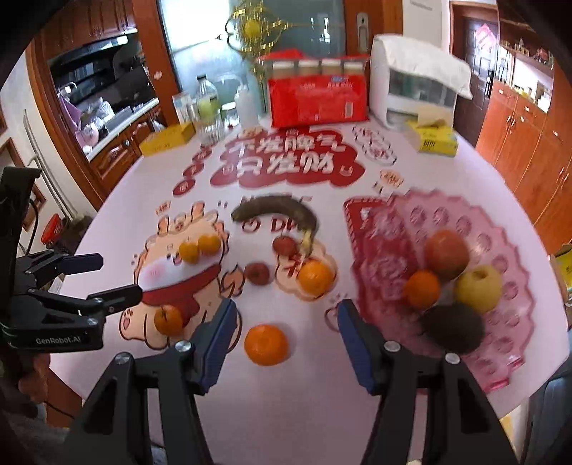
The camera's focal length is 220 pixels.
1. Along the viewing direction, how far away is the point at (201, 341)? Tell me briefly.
Approximately 7.9 cm.
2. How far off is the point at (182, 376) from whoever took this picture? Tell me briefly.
Somewhere near 5.9 cm.
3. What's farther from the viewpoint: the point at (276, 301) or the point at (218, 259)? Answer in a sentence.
The point at (218, 259) lies farther out.
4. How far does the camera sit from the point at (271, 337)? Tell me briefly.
20.3 cm or so.
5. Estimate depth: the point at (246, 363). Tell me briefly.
Roughly 21.8 cm.
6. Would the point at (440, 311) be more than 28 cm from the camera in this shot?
Nope.
